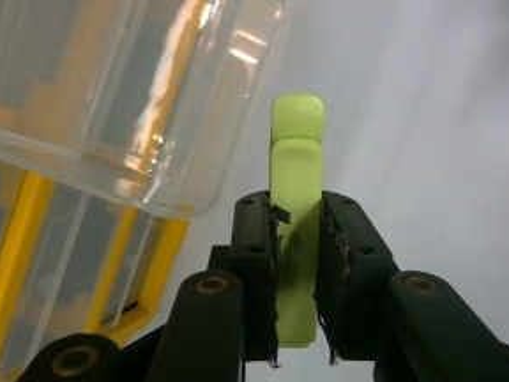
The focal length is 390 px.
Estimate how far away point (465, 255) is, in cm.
34.8
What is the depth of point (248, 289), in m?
0.08
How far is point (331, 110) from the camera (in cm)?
36.5
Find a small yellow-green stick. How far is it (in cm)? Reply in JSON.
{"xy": [297, 115], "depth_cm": 8.0}
